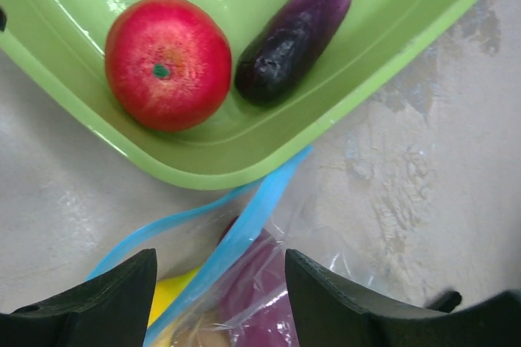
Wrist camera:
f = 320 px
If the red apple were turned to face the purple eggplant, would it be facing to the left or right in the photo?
right
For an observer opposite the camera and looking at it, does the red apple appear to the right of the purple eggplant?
yes
